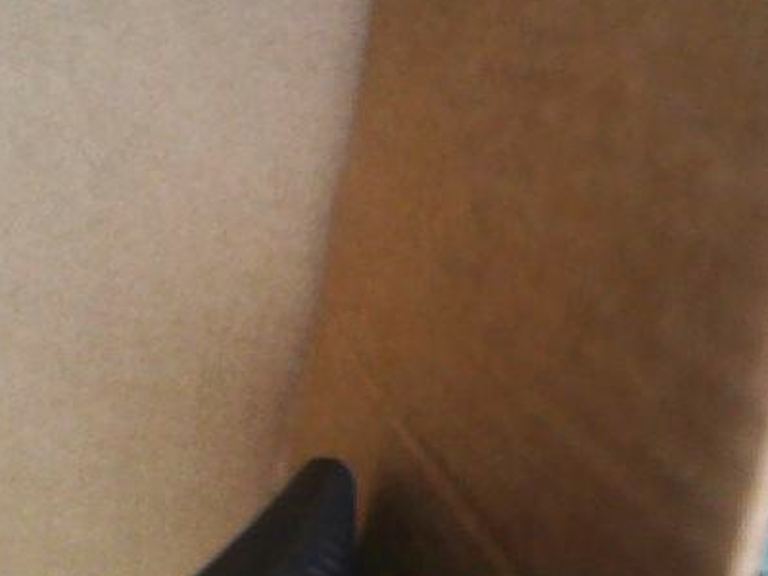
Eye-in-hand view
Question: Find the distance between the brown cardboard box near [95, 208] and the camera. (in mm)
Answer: I'd say 169 millimeters.

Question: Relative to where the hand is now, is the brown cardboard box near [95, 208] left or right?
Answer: Going by the photo, left.

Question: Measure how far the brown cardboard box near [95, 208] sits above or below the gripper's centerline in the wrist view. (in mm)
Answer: Shift 25 millimeters up to line up.

